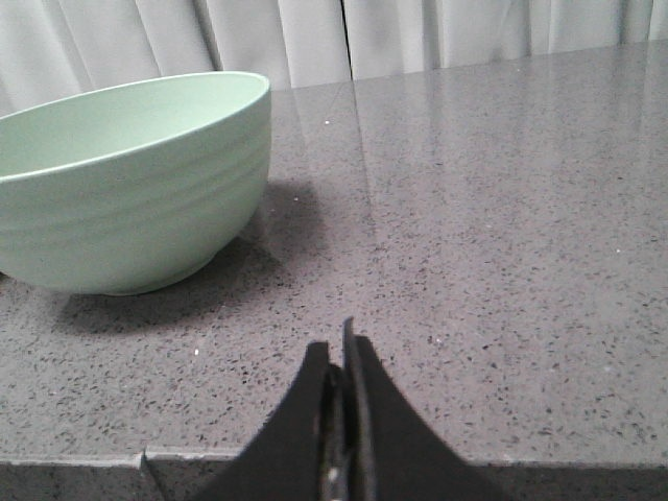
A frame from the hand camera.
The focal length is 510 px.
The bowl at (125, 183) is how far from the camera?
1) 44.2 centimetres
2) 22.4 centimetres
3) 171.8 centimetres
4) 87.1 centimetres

2)

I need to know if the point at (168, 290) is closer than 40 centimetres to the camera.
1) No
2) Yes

2)

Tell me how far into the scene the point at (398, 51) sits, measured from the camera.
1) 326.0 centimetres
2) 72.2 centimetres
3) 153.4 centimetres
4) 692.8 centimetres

2)

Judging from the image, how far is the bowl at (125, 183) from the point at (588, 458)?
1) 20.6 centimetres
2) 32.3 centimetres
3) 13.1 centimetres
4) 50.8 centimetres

1)

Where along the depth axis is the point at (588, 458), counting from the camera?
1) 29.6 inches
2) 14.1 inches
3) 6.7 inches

3)

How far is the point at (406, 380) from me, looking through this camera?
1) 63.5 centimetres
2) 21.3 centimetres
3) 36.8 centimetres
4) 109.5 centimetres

2)

